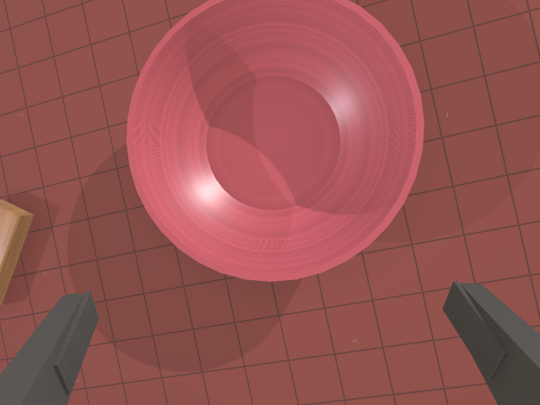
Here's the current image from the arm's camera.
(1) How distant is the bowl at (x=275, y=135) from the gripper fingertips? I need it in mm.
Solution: approx. 127mm
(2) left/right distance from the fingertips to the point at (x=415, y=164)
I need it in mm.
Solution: right 68mm
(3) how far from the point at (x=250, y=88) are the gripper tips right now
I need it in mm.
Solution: approx. 141mm
